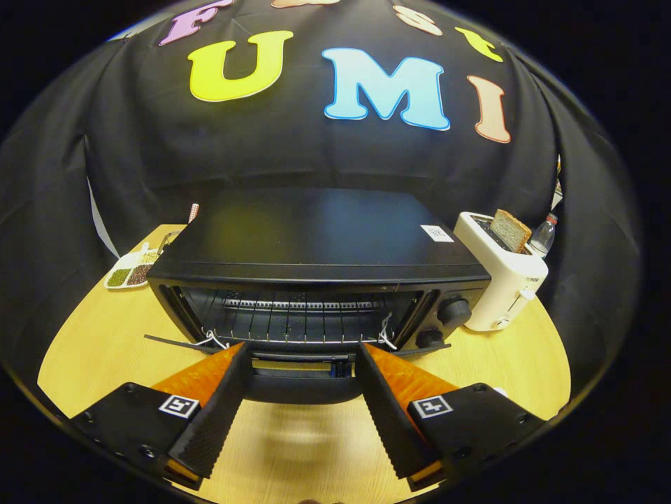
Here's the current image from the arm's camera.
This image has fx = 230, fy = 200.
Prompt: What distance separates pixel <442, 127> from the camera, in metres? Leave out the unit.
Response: 0.492

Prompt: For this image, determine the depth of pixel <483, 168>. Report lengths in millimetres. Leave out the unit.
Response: 565

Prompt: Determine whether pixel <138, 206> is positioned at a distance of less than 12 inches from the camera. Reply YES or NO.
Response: NO.

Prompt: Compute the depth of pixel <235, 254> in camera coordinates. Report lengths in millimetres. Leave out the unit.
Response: 178

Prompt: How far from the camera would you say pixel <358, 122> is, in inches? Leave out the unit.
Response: 19.1

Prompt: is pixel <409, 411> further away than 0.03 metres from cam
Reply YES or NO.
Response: YES.

